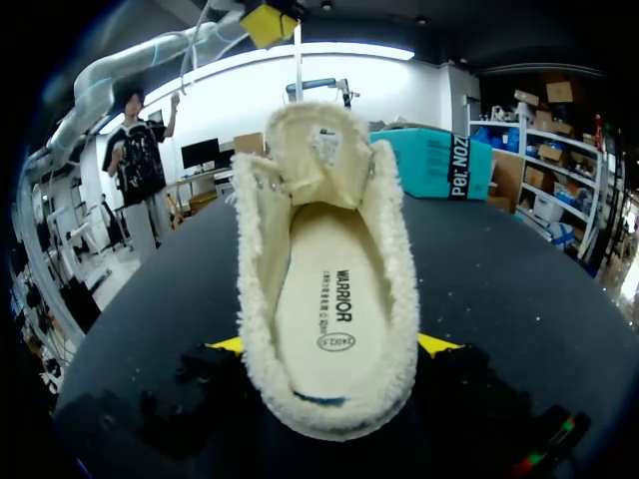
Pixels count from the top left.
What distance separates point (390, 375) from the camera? 0.064m from the camera.
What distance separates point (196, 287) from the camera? 0.168m from the camera.
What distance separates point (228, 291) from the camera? 0.163m from the camera.
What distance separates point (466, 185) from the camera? 0.383m from the camera.
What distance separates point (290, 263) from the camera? 0.134m from the camera.
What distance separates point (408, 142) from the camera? 0.369m from the camera.
